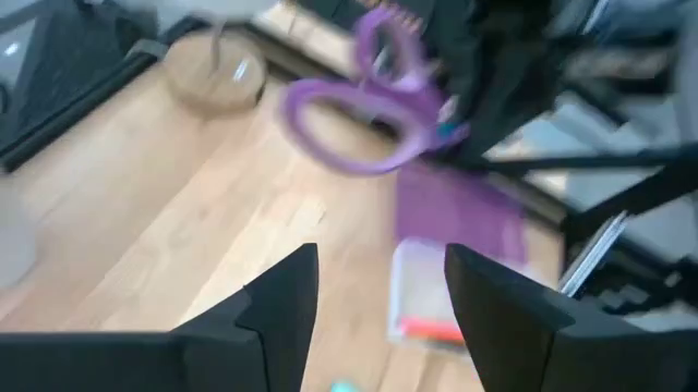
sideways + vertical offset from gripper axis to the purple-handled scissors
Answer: 1.7 centimetres right, 4.1 centimetres up.
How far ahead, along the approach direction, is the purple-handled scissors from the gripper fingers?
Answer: 9.1 centimetres.
